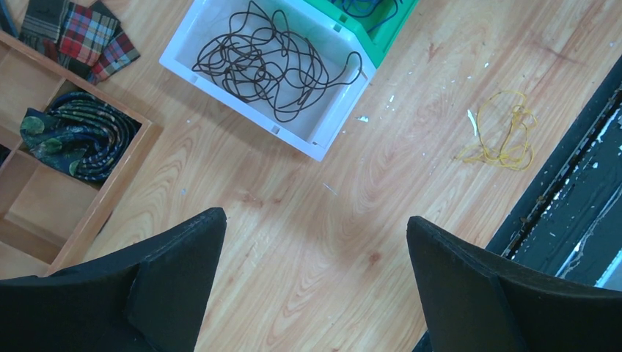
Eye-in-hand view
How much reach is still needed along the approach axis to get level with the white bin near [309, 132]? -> 7.5 in.
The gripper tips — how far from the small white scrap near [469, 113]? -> 12.8 in.
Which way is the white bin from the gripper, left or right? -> Left.
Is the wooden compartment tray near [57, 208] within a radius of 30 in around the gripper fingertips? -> Yes.
